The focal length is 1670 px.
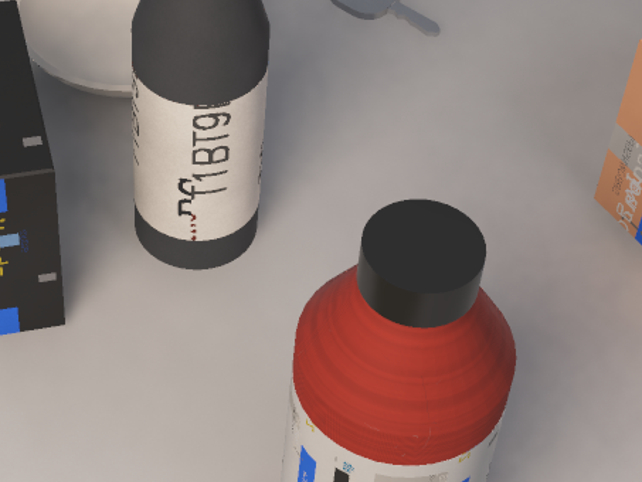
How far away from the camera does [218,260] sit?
0.559m

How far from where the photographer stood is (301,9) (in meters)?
0.651

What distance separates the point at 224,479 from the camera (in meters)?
0.507

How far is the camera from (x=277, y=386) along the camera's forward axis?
1.744 ft

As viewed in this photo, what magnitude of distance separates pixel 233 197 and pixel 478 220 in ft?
0.310

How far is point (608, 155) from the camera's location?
0.577 meters

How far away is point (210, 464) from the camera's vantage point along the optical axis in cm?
51.0

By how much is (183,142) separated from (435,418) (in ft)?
0.472

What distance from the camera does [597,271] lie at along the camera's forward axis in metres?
0.573

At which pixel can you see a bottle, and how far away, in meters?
[199,84], 0.496 meters

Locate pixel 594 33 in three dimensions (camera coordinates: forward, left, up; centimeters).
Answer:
(65.3, -10.5, 8.0)

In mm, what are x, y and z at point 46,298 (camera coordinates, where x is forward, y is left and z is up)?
(528, 87, -18)

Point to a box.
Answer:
[0,167]

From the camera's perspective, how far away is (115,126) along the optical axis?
1.975ft
